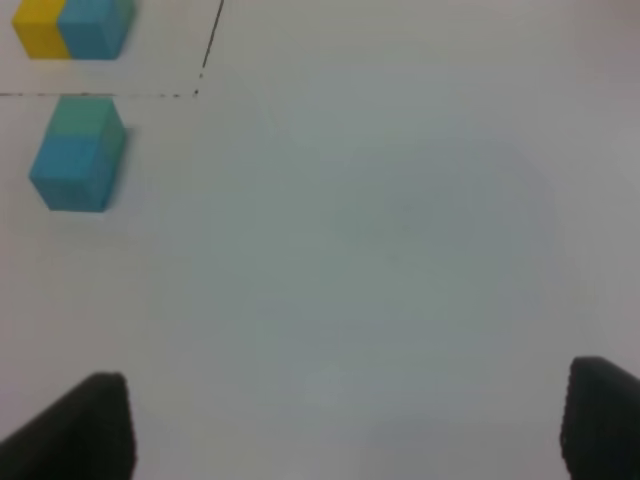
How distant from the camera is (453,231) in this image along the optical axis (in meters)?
0.423

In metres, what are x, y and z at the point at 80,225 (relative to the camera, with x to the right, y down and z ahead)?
(-0.170, -0.011, 0.432)

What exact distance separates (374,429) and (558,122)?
287 mm

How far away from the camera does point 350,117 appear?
0.490m

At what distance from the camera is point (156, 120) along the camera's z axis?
1.616 feet

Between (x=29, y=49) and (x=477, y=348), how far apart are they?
0.448m

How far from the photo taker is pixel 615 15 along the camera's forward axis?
0.559 m

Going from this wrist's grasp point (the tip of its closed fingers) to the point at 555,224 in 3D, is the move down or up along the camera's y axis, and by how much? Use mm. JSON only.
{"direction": "up", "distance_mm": 41}

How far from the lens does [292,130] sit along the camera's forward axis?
483 mm

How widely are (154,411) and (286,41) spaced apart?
13.57 inches

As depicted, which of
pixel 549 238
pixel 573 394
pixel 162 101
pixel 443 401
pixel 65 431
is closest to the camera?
pixel 65 431

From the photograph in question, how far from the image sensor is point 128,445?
0.120 meters

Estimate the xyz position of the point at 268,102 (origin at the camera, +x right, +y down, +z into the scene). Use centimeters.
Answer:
(-4.4, -11.4, 50.2)

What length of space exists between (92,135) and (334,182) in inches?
6.92

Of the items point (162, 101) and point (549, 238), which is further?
point (162, 101)

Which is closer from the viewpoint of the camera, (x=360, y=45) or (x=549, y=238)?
(x=549, y=238)

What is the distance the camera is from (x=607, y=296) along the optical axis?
15.35 inches

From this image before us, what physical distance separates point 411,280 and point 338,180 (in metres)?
0.100

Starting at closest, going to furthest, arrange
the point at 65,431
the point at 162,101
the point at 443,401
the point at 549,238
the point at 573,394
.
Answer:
the point at 65,431
the point at 573,394
the point at 443,401
the point at 549,238
the point at 162,101

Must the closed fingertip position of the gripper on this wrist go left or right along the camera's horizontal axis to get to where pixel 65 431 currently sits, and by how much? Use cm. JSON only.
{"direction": "left", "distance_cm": 4.1}

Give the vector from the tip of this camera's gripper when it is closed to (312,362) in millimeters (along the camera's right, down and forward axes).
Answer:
(-8, 44, 248)

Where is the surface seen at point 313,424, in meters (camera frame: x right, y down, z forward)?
(-0.005, 0.104, 0.346)

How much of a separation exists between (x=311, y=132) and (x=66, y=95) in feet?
0.686

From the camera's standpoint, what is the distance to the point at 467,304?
1.275 ft

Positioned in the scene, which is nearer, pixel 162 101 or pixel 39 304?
pixel 39 304

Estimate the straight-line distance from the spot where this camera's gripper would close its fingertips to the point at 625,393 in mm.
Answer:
51

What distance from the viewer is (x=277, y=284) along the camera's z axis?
0.401 meters
